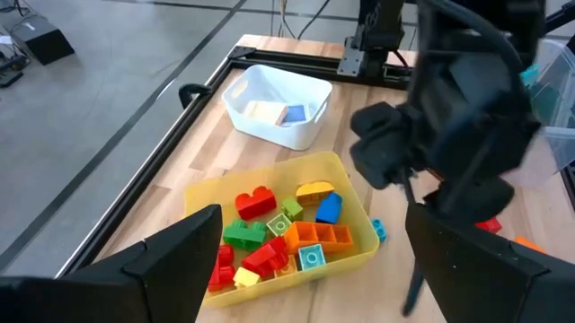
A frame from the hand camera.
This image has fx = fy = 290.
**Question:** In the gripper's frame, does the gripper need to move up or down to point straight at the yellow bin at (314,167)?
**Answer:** Down.

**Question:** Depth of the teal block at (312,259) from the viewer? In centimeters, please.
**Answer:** Approx. 40.1 centimeters.

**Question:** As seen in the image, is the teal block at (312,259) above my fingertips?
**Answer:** No.

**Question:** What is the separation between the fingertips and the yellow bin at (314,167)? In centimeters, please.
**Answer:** Approx. 39.4 centimeters.

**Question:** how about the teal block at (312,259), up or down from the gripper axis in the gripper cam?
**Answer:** Down.

